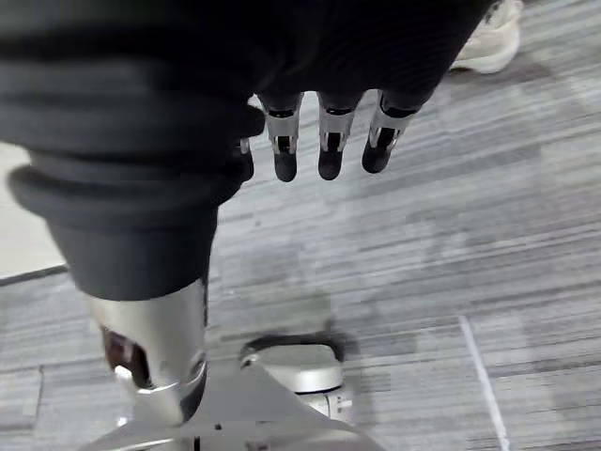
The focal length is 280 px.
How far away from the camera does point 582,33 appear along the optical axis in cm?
58.4

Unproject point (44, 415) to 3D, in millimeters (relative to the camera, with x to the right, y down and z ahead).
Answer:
(-546, 395, 610)

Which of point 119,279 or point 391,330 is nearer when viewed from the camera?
point 119,279

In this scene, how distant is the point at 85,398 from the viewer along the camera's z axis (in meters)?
0.596

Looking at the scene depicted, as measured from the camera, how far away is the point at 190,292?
0.069 metres

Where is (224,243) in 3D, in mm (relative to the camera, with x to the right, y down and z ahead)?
(-153, 17, 636)

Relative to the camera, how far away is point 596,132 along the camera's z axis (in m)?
0.506

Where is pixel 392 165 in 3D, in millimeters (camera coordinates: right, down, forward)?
(208, -147, 590)

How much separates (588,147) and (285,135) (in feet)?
2.120

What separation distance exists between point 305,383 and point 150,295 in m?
0.409

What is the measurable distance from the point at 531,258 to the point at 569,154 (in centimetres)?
21.8

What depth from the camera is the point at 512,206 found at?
50.3cm

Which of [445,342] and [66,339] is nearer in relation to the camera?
[445,342]

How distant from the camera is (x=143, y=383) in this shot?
0.077m

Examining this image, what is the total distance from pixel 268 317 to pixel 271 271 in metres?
0.091

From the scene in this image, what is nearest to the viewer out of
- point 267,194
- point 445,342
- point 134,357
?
point 134,357

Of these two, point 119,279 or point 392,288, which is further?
point 392,288

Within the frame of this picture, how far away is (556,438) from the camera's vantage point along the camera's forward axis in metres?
0.378

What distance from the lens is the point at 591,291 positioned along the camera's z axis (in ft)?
1.405

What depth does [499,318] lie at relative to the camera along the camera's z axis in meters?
0.449

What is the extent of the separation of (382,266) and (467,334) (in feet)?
0.548

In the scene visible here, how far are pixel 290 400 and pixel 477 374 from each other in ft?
1.227

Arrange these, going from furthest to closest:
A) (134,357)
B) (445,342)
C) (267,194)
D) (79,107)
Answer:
(267,194)
(445,342)
(134,357)
(79,107)
